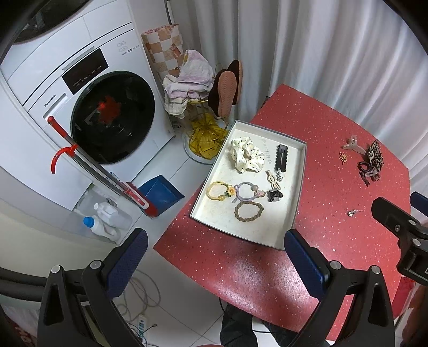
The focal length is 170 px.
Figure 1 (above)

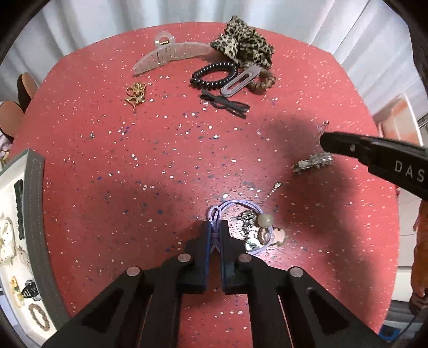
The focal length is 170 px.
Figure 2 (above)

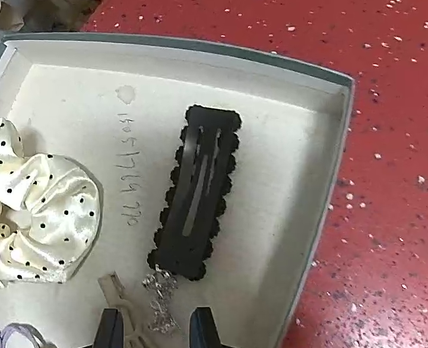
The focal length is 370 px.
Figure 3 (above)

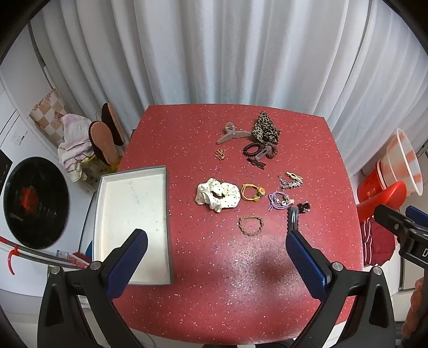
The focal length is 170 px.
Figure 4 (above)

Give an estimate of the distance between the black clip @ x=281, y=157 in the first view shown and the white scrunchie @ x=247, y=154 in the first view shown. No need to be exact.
About 95 mm.
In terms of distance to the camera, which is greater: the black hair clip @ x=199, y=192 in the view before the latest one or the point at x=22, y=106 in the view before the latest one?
The point at x=22, y=106 in the view before the latest one.
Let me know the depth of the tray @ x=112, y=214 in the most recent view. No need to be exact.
About 385 mm.
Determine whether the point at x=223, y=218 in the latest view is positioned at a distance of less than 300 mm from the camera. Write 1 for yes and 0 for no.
0
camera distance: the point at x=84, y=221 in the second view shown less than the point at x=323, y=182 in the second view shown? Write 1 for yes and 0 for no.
1
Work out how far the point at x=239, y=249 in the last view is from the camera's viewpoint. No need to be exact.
About 351 mm.
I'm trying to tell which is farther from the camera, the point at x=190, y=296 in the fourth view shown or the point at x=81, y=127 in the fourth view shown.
The point at x=81, y=127 in the fourth view shown.
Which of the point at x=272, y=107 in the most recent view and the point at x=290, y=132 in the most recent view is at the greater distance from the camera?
The point at x=272, y=107 in the most recent view.
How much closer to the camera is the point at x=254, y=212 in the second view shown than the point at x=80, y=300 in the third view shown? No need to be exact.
30 mm.
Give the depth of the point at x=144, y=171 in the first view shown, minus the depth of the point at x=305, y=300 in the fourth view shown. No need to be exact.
797 mm.
